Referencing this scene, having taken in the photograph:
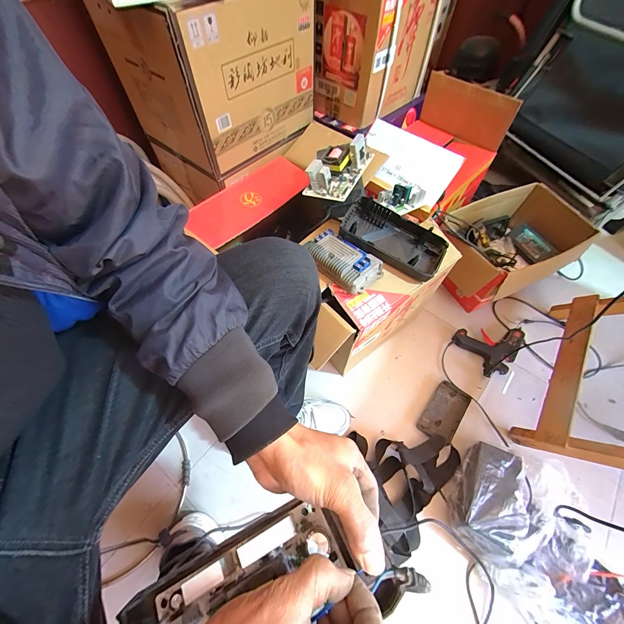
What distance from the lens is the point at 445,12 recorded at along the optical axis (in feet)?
3.83

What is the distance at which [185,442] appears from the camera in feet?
2.29

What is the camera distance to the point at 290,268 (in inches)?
13.15

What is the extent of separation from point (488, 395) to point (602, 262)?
2.004 ft

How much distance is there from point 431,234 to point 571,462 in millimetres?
615

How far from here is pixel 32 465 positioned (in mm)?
254

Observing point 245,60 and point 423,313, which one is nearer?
point 245,60

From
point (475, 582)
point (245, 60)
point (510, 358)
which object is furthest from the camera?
point (510, 358)

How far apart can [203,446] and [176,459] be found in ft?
0.21

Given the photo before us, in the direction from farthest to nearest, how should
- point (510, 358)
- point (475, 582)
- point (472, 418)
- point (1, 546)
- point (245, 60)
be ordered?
point (510, 358) > point (472, 418) > point (245, 60) > point (475, 582) > point (1, 546)

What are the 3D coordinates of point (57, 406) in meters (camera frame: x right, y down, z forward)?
(-0.249, 0.092, 0.281)

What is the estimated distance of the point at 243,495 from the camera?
0.64 metres

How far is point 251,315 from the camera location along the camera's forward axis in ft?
1.07

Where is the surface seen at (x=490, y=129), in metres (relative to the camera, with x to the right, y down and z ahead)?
(0.517, -0.529, 0.833)

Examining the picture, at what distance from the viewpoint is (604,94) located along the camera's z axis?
26.89 inches

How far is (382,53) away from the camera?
0.73m

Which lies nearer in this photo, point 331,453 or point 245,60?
point 331,453

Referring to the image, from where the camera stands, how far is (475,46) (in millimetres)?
1171

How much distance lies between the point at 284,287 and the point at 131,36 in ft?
2.27

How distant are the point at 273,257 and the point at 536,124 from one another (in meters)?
0.96

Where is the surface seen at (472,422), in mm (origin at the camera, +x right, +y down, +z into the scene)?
(398, 275, 714)

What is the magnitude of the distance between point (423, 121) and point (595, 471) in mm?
1110

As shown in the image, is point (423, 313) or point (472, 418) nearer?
point (472, 418)
